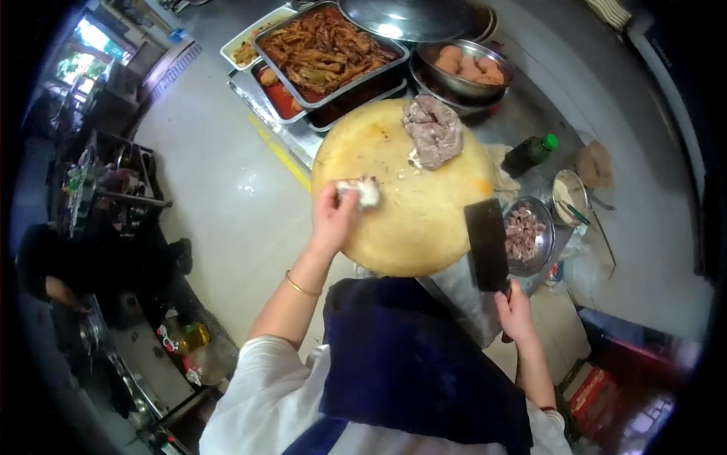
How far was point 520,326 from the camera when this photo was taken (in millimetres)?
326

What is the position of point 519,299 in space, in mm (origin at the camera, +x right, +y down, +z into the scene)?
(292, 133, 355)

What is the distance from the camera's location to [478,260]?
461mm

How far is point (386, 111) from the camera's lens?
0.513 meters

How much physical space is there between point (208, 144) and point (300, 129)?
1064 millimetres

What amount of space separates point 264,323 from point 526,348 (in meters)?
0.451

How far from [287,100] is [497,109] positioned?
0.573 meters

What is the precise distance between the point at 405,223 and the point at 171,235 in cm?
174.5

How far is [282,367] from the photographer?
0.247 metres

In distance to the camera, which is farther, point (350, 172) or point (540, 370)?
point (350, 172)

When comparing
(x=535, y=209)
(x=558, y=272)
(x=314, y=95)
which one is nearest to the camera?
(x=314, y=95)

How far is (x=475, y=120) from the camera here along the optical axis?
525mm

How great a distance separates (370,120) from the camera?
19.96 inches

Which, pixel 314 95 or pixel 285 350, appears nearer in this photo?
pixel 285 350

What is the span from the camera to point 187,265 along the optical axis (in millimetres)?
1300

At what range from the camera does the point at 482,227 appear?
431 mm

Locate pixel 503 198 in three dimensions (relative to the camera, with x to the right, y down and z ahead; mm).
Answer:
(362, -78, 526)

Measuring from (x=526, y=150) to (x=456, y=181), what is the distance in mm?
193

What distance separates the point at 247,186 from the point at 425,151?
4.047ft

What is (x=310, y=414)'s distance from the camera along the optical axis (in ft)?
0.512

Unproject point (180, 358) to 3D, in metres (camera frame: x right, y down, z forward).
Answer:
(-1.251, 0.883, 1.030)

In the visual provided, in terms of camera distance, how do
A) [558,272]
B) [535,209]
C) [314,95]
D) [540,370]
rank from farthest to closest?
[558,272]
[535,209]
[314,95]
[540,370]
